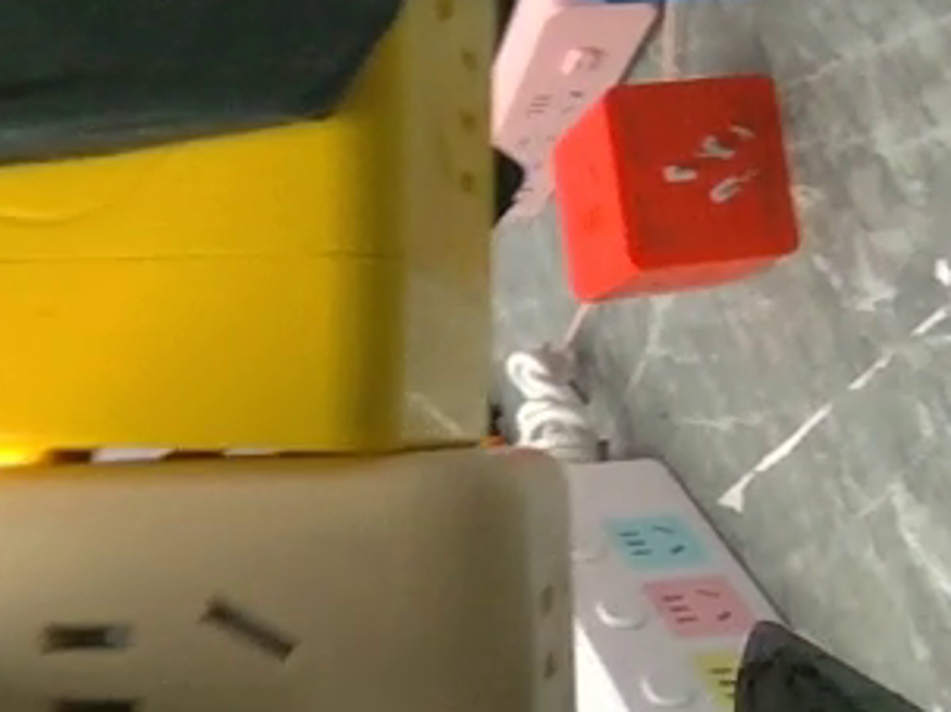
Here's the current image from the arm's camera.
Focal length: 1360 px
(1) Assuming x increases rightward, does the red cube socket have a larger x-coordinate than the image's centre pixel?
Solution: Yes.
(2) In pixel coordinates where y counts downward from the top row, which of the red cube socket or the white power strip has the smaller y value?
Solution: The red cube socket.
